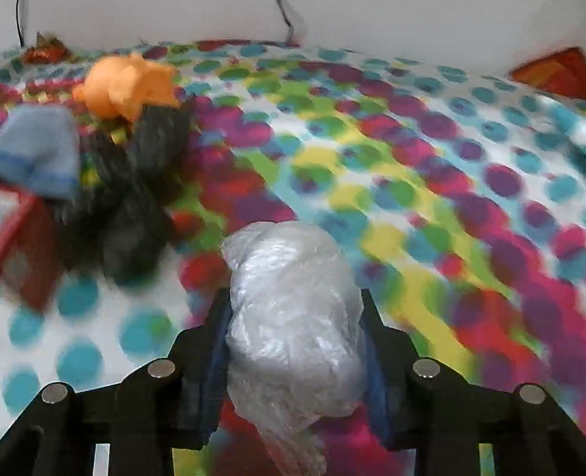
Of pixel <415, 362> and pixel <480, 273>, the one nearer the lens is pixel <415, 362>.
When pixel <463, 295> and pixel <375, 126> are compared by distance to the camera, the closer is pixel <463, 295>.
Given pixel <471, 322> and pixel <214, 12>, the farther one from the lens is pixel <214, 12>.
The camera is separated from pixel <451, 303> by 14.4 cm.
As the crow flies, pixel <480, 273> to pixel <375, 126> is 11.6 cm.
